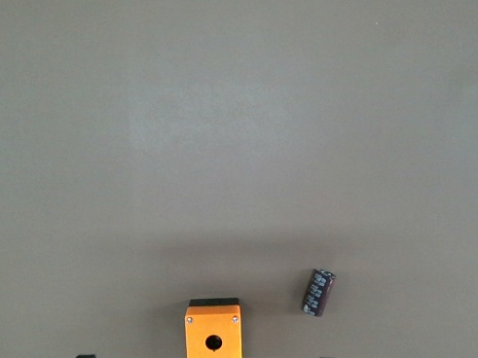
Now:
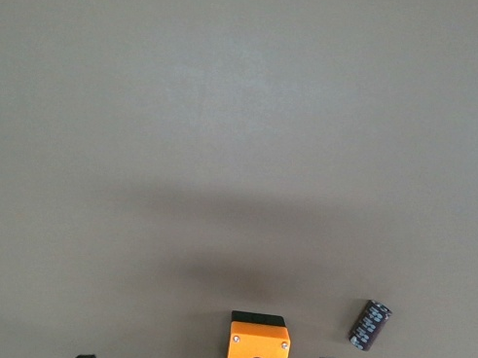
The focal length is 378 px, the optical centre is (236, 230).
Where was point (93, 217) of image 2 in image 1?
[50, 233]
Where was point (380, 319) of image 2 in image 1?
[324, 283]
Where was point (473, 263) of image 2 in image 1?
[401, 218]
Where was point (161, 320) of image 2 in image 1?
[126, 319]
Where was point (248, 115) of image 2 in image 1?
[169, 120]
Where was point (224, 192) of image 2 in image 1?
[161, 191]
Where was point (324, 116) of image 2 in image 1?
[236, 109]
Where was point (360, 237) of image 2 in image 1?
[292, 212]
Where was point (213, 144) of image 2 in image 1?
[143, 150]
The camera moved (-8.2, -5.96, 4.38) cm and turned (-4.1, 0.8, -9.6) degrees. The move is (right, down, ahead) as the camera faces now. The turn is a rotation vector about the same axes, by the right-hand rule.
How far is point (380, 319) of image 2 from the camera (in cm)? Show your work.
In image 1: (324, 283)
Lens distortion: small
Corrected for the turn = (324, 283) rotated by (4.1, -0.8, 9.6) degrees = (310, 269)
Shift in x = 310 - 380 = -70 px
Pixels from centre = 310 - 236 = 74 px
Depth = (focal length · move right - pixels from centre · move ahead) / shift = (378 · (-8.2) - 74 · 4.38) / (-70) = (-3099.6 - 324.12) / (-70) = -3423.72 / (-70) = 48.9 cm
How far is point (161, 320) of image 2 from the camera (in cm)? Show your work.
In image 1: (126, 319)
Lens distortion: small
Corrected for the turn = (126, 319) rotated by (4.1, -0.8, 9.6) degrees = (111, 272)
Shift in x = 111 - 161 = -50 px
Pixels from centre = 111 - 236 = -125 px
Depth = (focal length · move right - pixels from centre · move ahead) / shift = (378 · (-8.2) - (-125) · 4.38) / (-50) = (-3099.6 - (-547.5)) / (-50) = -2552.1 / (-50) = 51.0 cm
